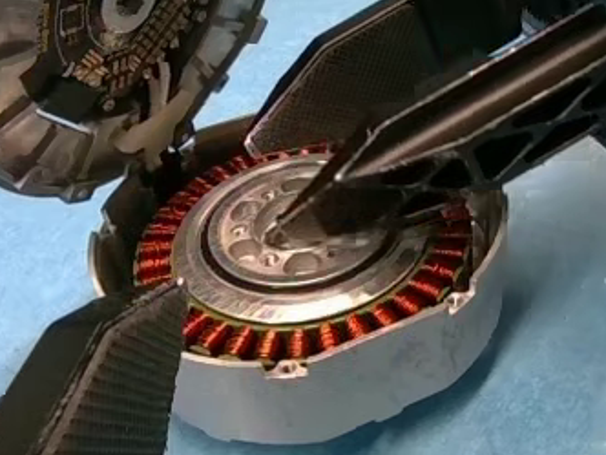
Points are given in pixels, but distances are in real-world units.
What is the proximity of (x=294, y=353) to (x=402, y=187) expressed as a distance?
0.124 feet

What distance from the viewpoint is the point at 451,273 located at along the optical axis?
14.6cm

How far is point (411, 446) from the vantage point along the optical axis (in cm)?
15.3

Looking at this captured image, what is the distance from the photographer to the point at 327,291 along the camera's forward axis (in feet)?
0.483

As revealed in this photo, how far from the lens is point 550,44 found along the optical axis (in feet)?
0.431

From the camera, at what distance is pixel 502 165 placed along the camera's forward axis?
139mm

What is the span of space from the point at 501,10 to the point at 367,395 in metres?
0.095

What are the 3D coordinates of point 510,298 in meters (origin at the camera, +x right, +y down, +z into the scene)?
(0.052, 0.018, 0.180)

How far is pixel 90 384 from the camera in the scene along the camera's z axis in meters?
0.073

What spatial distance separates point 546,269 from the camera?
0.186 metres

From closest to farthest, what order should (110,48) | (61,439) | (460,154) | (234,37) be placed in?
(61,439)
(460,154)
(110,48)
(234,37)

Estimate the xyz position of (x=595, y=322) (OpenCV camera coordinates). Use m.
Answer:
(0.071, 0.023, 0.171)

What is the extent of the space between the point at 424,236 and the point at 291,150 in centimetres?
4.5

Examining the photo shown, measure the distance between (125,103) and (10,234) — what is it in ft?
0.267

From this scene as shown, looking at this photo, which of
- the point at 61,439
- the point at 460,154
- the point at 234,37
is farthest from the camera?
the point at 234,37

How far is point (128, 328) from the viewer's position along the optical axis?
0.280 ft

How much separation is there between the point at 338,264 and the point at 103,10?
0.231ft

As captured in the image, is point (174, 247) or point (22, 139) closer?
point (22, 139)

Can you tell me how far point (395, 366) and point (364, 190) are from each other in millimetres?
36

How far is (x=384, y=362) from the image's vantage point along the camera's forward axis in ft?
0.441

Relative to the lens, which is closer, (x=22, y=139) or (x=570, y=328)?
(x=22, y=139)

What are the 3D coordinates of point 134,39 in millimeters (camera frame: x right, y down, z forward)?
(-37, -41, 160)

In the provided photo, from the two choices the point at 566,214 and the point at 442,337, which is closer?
the point at 442,337
